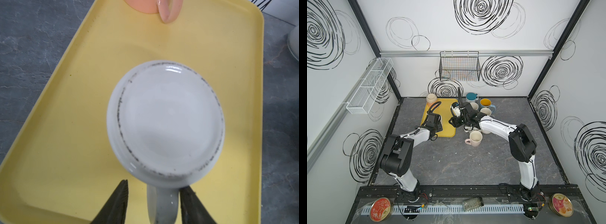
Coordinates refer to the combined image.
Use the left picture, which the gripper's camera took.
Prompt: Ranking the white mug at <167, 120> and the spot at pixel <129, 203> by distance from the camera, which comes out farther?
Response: The spot at pixel <129, 203>.

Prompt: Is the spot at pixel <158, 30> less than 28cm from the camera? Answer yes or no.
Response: Yes.

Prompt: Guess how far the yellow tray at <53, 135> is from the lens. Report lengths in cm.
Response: 13.8cm.

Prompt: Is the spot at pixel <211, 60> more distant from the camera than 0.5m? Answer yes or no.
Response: No.

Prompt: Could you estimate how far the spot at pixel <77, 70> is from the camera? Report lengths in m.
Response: 0.161m.

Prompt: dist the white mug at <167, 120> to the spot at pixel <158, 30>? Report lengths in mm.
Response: 171mm.

